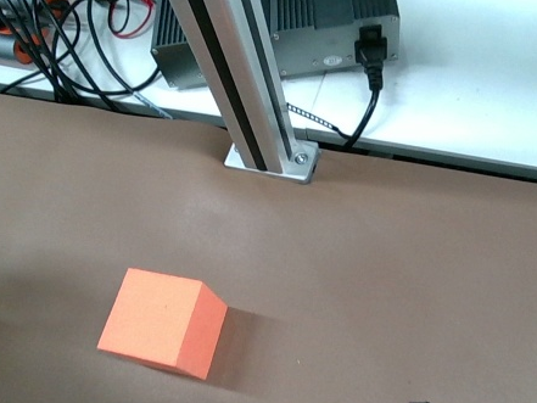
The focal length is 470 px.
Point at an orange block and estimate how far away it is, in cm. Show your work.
Location: (164, 323)
Endpoints: (114, 304), (219, 337)
Apparent span = √((219 - 114)² + (337 - 304)²) = 110 px
True span ≈ 8.1 cm
Depth = focal length · true span / apparent span = 470 · 8.1 / 110 = 34.6 cm
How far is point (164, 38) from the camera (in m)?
0.449
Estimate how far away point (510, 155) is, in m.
0.405
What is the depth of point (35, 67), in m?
0.537
